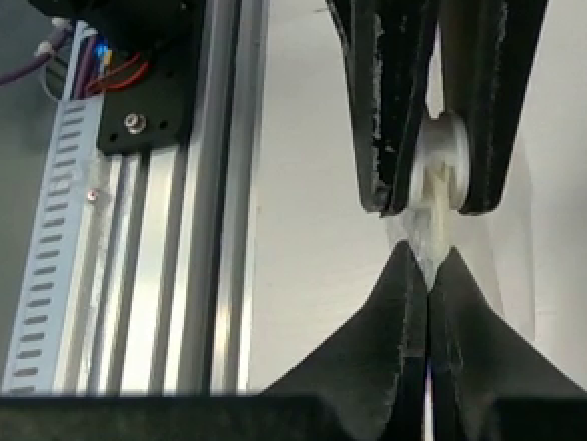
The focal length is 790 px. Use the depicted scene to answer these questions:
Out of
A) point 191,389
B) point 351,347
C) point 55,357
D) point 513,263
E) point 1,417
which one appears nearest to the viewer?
point 1,417

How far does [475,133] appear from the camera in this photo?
0.375ft

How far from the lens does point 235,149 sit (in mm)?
513

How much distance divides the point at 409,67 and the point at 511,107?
0.018 metres

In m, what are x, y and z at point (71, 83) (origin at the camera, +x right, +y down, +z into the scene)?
(-0.161, -0.102, 0.609)

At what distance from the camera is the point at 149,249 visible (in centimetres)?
51.3

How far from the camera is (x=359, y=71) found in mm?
110

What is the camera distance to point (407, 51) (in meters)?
0.104

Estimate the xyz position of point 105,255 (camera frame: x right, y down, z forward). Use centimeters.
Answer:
(-11.6, 2.1, 52.8)

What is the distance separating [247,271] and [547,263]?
0.583 feet

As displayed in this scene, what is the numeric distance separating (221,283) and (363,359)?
1.289 feet

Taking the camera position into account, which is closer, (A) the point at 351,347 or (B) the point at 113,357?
(A) the point at 351,347

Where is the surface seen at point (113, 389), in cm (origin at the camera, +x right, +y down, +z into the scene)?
(-10.1, 9.7, 48.7)

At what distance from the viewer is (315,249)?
17.85 inches

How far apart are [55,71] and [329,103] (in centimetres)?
24.5

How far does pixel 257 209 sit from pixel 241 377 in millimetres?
100

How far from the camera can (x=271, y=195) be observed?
0.484m

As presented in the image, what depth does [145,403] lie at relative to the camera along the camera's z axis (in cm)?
3.7

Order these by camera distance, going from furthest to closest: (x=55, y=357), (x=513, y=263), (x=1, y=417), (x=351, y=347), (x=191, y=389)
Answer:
(x=55, y=357)
(x=191, y=389)
(x=513, y=263)
(x=351, y=347)
(x=1, y=417)

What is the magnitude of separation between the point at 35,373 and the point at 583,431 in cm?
52.0

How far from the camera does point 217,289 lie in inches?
18.89

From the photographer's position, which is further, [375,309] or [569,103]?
[569,103]
